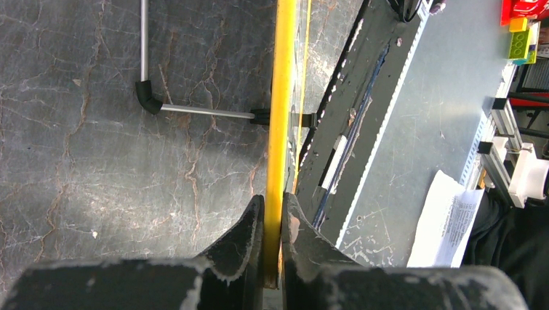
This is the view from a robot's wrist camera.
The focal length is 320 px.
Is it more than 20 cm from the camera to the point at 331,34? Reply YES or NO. YES
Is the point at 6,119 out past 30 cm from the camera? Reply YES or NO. NO
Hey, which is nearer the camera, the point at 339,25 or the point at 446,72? the point at 339,25
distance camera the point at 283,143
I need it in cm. 10.2 cm
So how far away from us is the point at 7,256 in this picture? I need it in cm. 19.4 cm
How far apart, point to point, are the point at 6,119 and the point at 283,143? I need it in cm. 18.1 cm
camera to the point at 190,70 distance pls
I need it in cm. 25.1 cm
